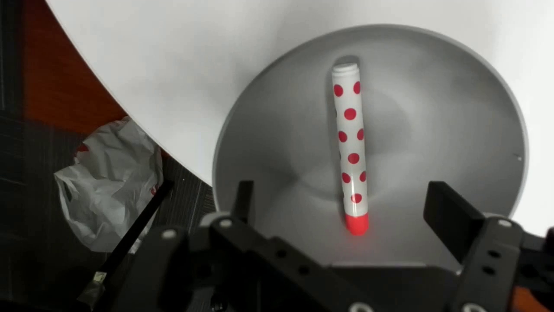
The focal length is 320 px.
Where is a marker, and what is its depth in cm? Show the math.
Position in the image: (352, 152)
Opposite edges: (339, 150), (365, 148)
Span in the image = sqrt((365 - 339)**2 + (150 - 148)**2) = 26 px
Actual span ~ 1.7 cm
Depth = focal length * actual span / span in the image = 320 * 1.7 / 26 = 20.9 cm
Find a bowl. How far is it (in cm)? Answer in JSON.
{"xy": [454, 108], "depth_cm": 20.2}
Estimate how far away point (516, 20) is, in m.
0.205
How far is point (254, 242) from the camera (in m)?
0.099
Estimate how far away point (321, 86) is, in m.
0.208
